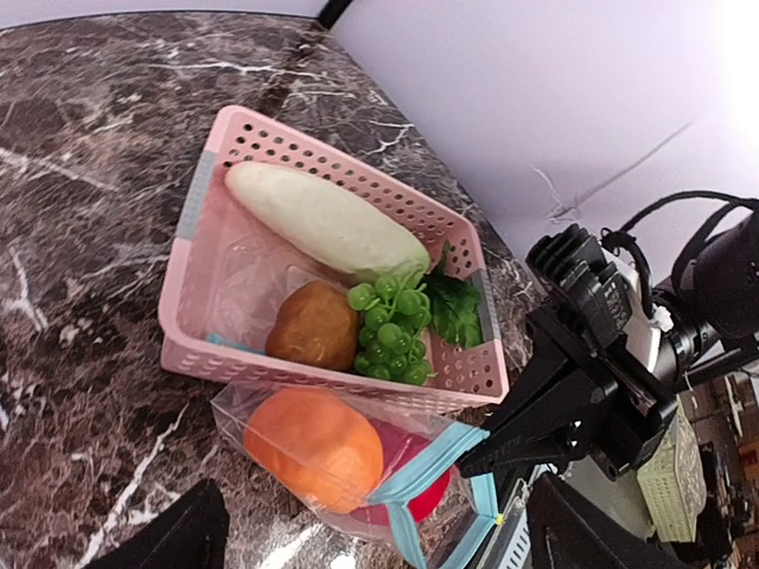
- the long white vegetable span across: 0.062m
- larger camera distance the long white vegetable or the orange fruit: the long white vegetable
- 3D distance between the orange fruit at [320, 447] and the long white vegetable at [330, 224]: 0.195m
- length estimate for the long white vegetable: 0.175m
